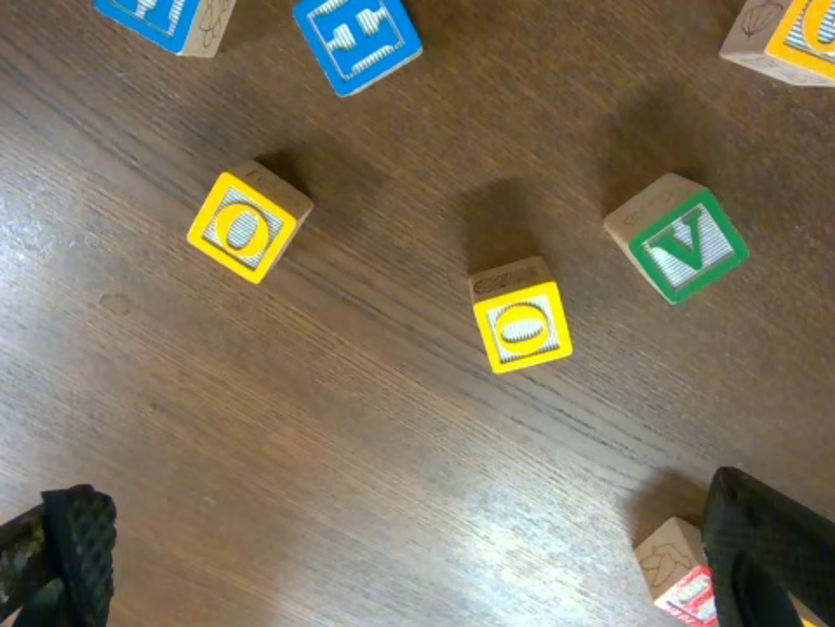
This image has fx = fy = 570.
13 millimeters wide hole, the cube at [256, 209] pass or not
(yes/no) no
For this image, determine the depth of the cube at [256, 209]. 194 millimeters
